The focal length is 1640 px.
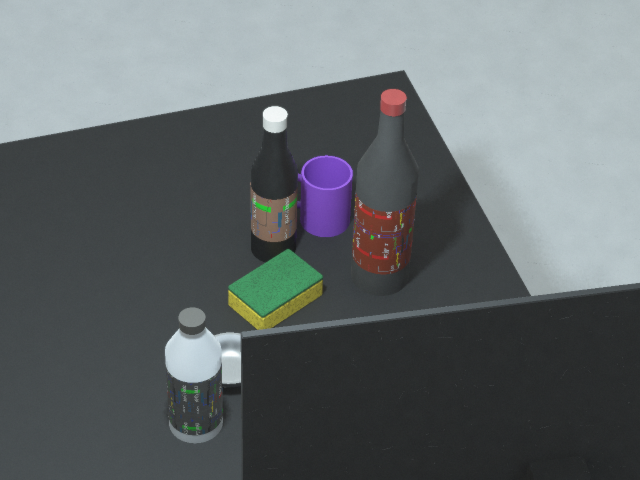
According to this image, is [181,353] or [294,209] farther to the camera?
[294,209]

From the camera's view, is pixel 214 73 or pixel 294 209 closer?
pixel 294 209

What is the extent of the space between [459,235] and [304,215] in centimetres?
21.0

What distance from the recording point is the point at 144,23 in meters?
3.66

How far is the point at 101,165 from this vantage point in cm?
228.5

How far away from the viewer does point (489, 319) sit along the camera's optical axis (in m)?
1.43

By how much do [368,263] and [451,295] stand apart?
123mm

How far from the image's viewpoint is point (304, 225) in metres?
2.20

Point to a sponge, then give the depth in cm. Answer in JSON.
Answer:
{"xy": [275, 290], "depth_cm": 207.5}

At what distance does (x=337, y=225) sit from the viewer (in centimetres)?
218.6

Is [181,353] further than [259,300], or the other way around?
[259,300]

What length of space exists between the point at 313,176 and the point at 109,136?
32.3cm

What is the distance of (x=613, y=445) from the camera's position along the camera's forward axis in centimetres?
159.3

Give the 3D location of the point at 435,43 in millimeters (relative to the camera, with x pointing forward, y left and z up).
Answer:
(3637, -256, 435)

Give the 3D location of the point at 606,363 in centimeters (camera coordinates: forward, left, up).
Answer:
(150.1, -26.2, -11.3)

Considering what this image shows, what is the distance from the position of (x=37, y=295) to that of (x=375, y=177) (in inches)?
18.43

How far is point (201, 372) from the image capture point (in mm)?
1855

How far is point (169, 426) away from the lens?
195.9cm

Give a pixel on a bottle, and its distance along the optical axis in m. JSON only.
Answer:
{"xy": [273, 190], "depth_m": 2.066}
